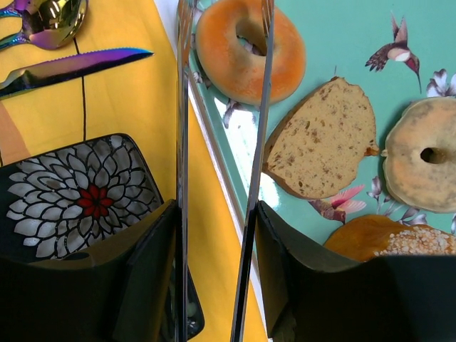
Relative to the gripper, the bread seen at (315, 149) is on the right.
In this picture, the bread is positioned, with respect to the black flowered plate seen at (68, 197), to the right.
